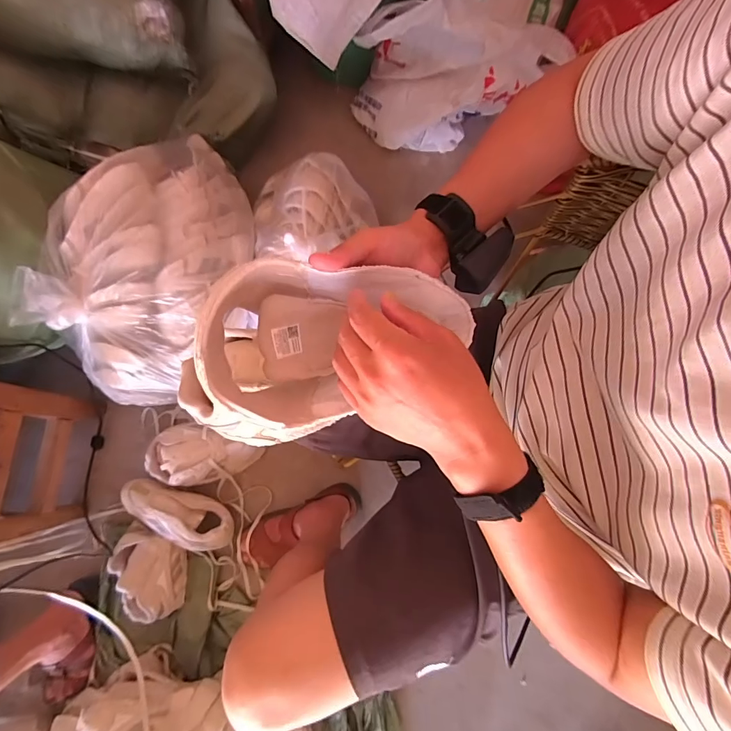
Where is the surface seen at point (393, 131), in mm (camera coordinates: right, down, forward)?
(73, -610, 1013)

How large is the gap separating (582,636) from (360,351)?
26.7cm

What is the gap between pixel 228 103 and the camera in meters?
0.935

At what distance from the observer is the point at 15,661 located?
0.646 metres

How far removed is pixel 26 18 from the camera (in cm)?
65.5

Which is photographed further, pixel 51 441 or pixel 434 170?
pixel 434 170

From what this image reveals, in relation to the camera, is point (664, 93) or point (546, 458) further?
point (546, 458)

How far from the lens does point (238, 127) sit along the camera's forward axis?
943 millimetres

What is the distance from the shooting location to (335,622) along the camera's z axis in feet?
1.292

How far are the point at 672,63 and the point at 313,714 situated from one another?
0.608 metres

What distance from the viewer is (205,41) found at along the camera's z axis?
2.788 feet

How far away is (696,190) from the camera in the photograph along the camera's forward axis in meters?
0.244

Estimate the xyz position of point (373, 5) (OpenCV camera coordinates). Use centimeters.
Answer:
(1.7, -77.5, 83.8)

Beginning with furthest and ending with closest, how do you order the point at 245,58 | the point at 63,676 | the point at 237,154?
1. the point at 237,154
2. the point at 245,58
3. the point at 63,676

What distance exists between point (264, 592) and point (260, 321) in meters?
0.352

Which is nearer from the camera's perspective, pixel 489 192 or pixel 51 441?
pixel 489 192

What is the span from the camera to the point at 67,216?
65.0cm

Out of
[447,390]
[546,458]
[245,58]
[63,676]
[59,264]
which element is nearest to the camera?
[447,390]

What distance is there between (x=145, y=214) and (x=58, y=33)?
1.166 ft

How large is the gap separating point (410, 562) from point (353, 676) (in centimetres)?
11.9

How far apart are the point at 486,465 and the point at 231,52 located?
1063 millimetres

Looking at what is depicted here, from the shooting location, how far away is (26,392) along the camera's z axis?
72.7 cm

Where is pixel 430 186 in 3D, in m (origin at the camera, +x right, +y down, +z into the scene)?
(0.175, -0.482, 1.046)
